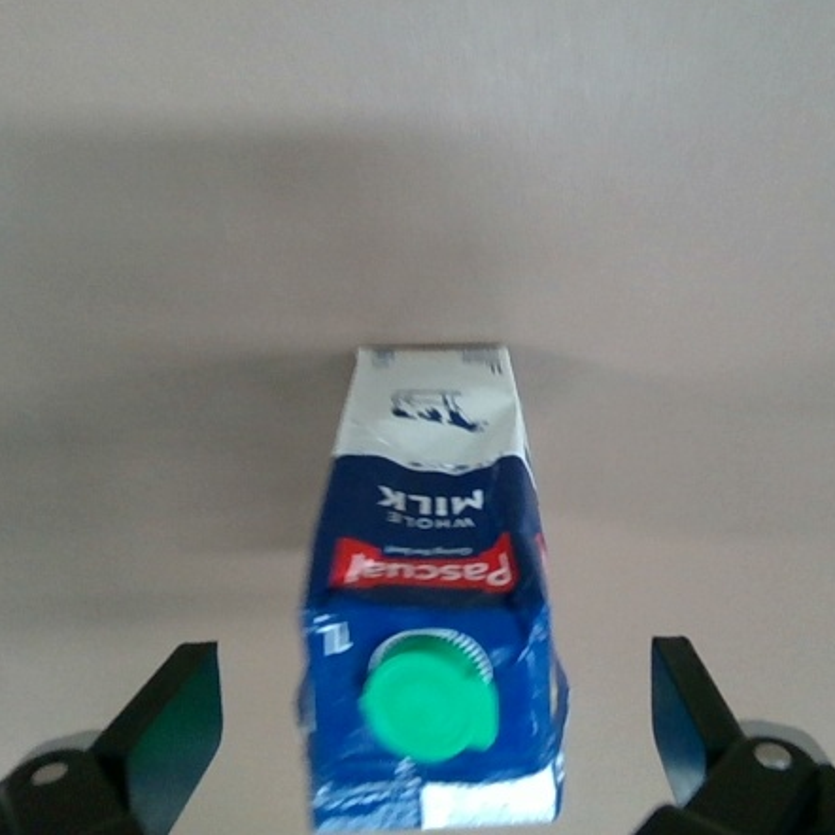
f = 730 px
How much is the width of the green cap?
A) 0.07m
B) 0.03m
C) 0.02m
B
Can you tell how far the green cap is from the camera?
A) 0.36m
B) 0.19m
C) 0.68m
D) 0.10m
B
